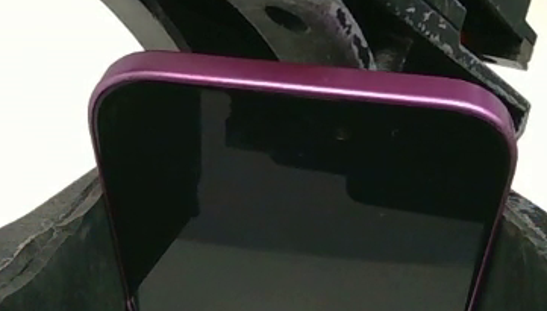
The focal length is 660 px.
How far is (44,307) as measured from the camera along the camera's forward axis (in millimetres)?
95

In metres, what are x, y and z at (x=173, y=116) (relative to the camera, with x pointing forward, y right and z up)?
(0.108, -0.016, 0.007)

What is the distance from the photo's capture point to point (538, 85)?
0.387m

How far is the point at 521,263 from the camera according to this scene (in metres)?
0.104

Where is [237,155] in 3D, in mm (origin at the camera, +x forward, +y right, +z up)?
(112, -6, 0)

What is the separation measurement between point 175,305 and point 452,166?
64mm

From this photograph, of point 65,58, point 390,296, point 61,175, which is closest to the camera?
point 390,296

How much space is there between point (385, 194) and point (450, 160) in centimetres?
1.3

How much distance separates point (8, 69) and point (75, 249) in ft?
1.275

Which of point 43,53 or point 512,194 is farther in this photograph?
point 43,53

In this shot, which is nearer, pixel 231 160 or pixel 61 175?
pixel 231 160

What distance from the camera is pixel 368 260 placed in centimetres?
12.3

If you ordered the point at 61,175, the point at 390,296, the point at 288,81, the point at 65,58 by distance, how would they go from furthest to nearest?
the point at 65,58
the point at 61,175
the point at 390,296
the point at 288,81

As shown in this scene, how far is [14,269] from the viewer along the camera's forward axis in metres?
0.091

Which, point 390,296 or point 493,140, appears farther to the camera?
point 390,296

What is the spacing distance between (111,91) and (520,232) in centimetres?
6.9

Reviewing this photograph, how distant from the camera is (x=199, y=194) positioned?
0.118 meters

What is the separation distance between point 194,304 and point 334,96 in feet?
0.192

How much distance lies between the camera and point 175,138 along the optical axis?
11.1 centimetres

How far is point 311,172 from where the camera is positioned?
11.2 centimetres

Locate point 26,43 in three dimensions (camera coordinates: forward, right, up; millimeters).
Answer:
(463, -172, 79)

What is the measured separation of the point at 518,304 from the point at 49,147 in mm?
372

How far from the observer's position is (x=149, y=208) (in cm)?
12.2
